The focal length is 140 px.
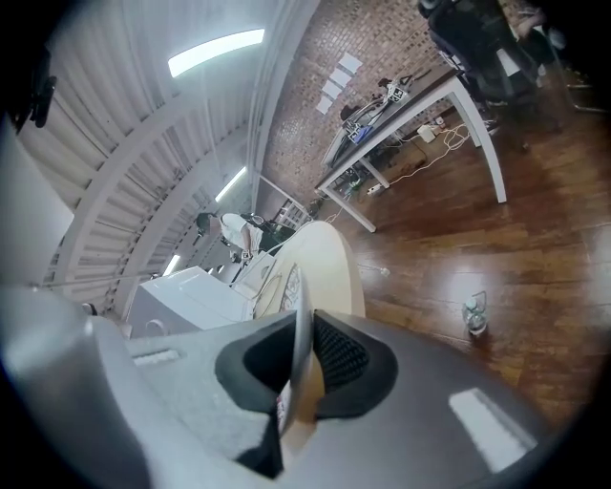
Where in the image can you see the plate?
[288, 287]

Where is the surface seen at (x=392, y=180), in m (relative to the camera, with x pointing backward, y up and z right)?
(-1.584, 0.755, 1.034)

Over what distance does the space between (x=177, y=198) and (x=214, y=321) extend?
3.205 meters

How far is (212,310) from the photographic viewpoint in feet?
0.834

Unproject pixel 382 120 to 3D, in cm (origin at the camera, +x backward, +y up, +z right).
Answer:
(-59.2, 64.5, 38.7)

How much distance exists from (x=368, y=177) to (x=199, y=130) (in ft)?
10.237

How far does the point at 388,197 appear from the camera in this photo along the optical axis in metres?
1.504

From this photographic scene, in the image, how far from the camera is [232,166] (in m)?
3.662

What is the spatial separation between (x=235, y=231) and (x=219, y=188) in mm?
3481

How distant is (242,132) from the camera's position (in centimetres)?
276.1

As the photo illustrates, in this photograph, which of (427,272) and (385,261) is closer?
(427,272)

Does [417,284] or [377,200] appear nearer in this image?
[417,284]

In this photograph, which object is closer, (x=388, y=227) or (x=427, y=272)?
(x=427, y=272)

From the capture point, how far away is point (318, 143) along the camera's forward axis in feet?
9.179

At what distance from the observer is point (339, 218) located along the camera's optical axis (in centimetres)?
239.4

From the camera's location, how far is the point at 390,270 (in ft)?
3.158

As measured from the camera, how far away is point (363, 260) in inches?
51.10

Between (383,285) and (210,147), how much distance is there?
3.760 metres
